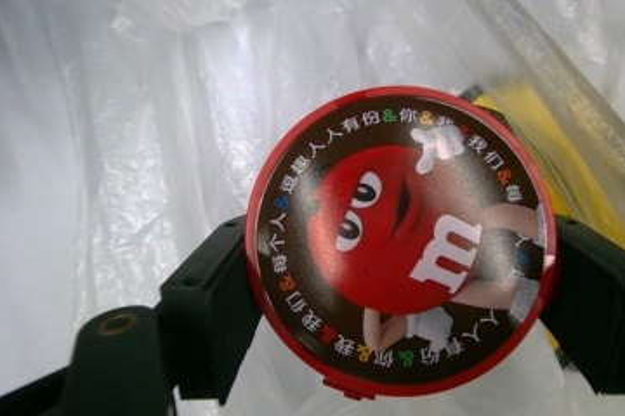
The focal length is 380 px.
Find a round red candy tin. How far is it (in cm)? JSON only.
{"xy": [401, 241], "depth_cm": 7.7}
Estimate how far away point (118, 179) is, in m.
0.192
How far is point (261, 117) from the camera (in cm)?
20.0
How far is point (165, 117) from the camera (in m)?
0.197
